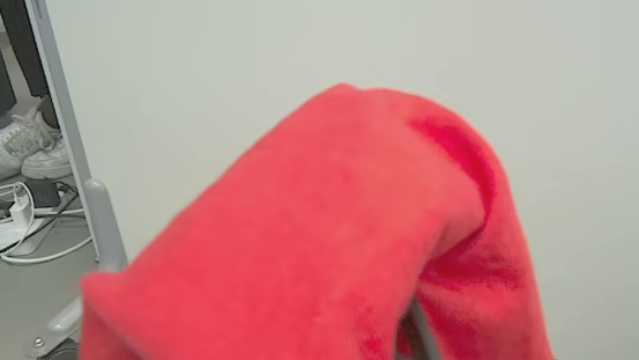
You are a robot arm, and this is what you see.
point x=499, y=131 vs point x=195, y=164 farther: point x=195, y=164
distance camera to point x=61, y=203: 53.5 inches
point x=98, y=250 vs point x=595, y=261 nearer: point x=595, y=261
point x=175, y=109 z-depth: 30.4 inches
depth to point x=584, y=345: 26.1 inches
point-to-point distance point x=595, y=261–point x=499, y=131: 7.5 inches
